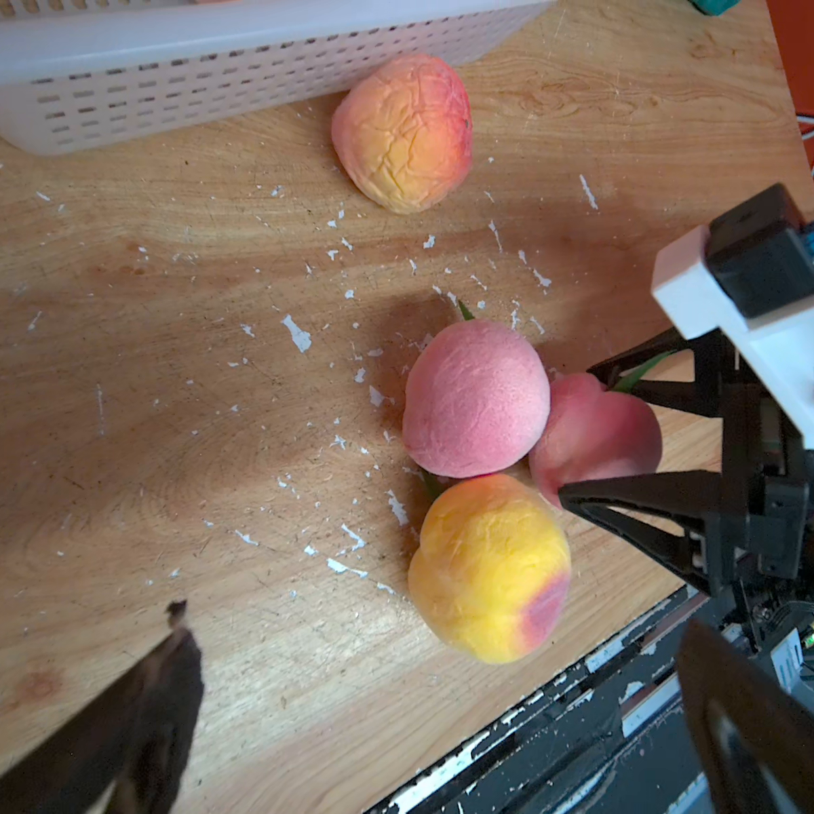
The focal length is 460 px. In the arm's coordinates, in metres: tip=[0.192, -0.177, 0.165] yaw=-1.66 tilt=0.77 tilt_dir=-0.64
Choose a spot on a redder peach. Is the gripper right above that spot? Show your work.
Redder peach: pixel (591, 429)
Going straight down, the gripper lands at: (285, 551)
Offset right in the image ≈ 0.141 m
Offset up in the image ≈ 0.057 m
Image right, in the arm's axes = (cos(yaw), sin(yaw)) = (cos(-1.66), sin(-1.66)) = (-0.089, -0.996)
Image up, in the arm's axes = (-sin(yaw), cos(yaw)) = (0.996, -0.089)
Move = offset right × image right + offset up × image up = 0.141 × (-0.089, -0.996) + 0.057 × (0.996, -0.089) = (0.044, -0.146) m
New position = tip + move = (0.192, -0.177) + (0.044, -0.146) = (0.236, -0.323) m
Distance to move = √(0.044² + (-0.146)²) = 0.152 m
Lined up (within 0.02 m)? 0.152 ≥ 0.02, so no
